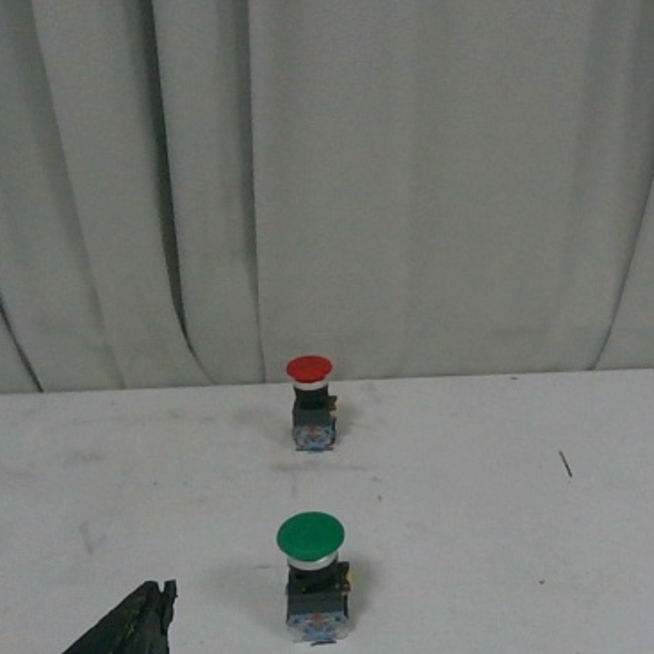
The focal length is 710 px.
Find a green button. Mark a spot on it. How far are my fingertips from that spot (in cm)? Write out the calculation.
Where the fingertips would meet: pixel (430, 585), depth: about 10.0 cm
Green button: pixel (310, 537), depth: about 39.9 cm
Forward = object depth - fingertip depth = 39.9 - 10.0 = 29.9 cm
Right of the fingertips: about -4.4 cm
Down from the fingertips: about 4.0 cm
Straight-line distance = sqrt(forward^2 + right^2 + down^2) = sqrt(29.9^2 + (-4.4)^2 + 4.0^2) = 30.5 cm
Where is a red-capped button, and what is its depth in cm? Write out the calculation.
Location: (310, 367)
Opposite edges: (287, 368), (332, 368)
Apparent size = 332 - 287 = 45 px
Actual size: about 3.7 cm
Depth = focal length * actual size / apparent size = 710 * 3.7 / 45 = 58.4 cm
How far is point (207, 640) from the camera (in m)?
0.43
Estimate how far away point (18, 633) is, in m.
0.45
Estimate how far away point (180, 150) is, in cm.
56.5
